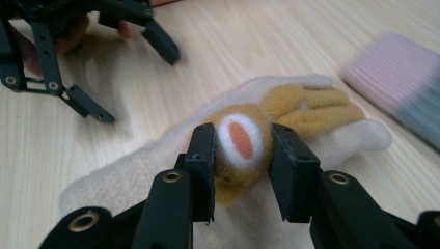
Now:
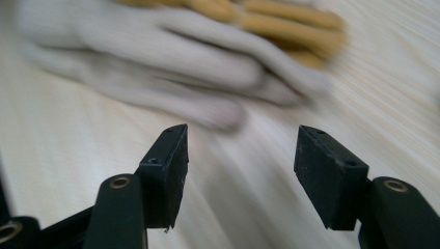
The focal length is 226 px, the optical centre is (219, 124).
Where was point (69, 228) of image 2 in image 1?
on the gripper
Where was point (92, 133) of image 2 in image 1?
out of view
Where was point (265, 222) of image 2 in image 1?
out of view
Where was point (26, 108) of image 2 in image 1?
[14, 220]
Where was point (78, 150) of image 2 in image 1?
out of view
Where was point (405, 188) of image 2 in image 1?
on the gripper
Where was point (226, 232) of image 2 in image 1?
out of view
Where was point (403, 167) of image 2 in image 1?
out of view
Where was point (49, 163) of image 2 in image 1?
out of view
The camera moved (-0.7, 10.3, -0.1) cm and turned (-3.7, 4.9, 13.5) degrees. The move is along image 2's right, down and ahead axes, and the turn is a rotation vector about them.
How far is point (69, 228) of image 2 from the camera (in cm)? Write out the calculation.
Same point in image 1: it moves with the camera, so can't triangulate
Depth: about 5.8 cm
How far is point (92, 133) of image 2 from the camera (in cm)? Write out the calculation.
Same point in image 1: out of view, so can't triangulate
Depth: about 14.1 cm
